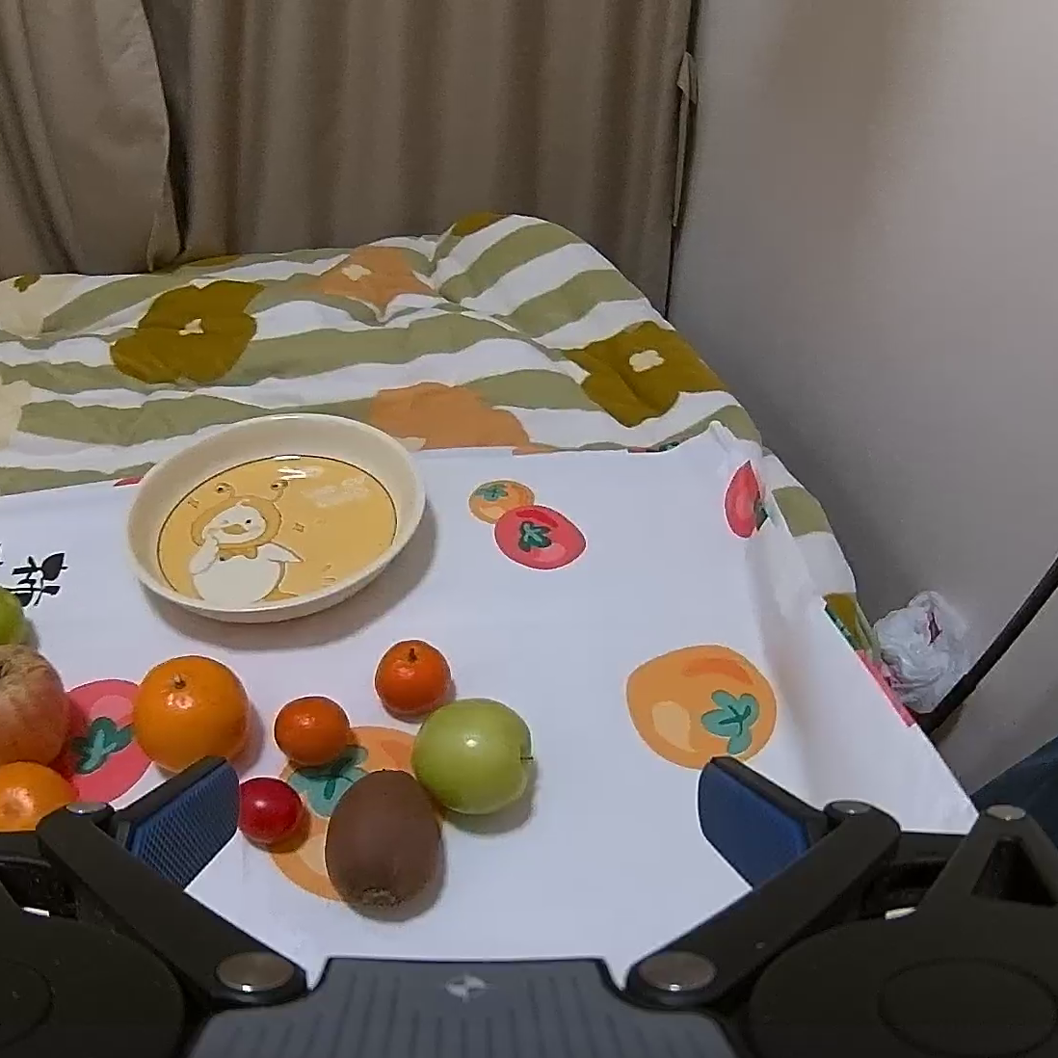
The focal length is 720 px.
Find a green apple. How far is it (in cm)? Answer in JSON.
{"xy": [470, 758], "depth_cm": 31.1}
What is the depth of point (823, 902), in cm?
6.5
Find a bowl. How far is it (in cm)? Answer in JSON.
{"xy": [272, 519], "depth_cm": 47.4}
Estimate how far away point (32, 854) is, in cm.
7.8
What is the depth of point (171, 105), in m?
1.03
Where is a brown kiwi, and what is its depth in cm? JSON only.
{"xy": [384, 833], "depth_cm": 29.2}
